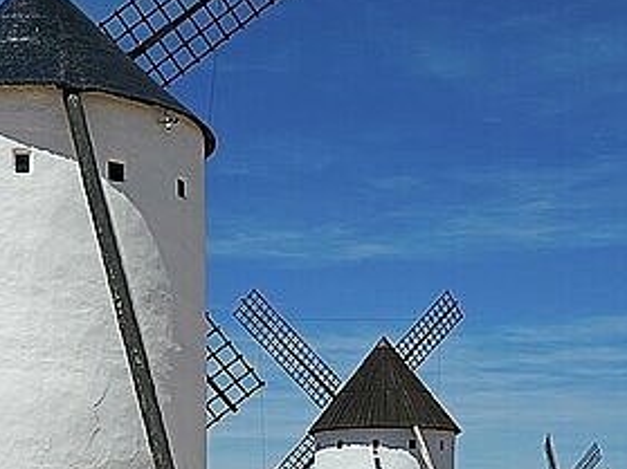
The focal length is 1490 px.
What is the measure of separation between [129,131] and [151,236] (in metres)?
1.53

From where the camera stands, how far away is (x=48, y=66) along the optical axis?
20.7 meters

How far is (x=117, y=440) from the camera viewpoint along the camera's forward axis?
2000 cm

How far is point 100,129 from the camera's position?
67.6ft

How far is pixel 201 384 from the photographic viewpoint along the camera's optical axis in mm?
22136

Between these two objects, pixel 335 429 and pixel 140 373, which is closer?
pixel 140 373

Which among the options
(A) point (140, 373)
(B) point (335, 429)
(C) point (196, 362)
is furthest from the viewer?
(B) point (335, 429)

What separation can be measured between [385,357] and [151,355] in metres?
19.7

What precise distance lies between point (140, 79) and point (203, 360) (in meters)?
4.30

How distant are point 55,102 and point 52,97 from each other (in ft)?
0.23

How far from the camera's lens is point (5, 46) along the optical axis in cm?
2122

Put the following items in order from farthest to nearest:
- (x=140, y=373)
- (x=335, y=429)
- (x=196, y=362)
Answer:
(x=335, y=429) → (x=196, y=362) → (x=140, y=373)

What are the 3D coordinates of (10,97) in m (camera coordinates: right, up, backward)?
(-4.16, 1.88, -20.27)

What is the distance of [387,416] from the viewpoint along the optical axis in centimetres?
3789

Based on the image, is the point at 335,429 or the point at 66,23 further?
the point at 335,429

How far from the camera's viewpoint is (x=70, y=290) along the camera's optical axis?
20011 mm

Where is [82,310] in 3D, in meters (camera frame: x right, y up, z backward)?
(-3.14, -1.03, -20.01)

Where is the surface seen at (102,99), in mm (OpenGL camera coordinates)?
(-2947, 1882, -20656)

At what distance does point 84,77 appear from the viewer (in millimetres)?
20648

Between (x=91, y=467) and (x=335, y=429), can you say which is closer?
(x=91, y=467)

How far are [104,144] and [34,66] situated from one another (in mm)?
1471

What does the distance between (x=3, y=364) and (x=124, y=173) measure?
320cm

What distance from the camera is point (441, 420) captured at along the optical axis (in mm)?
38933
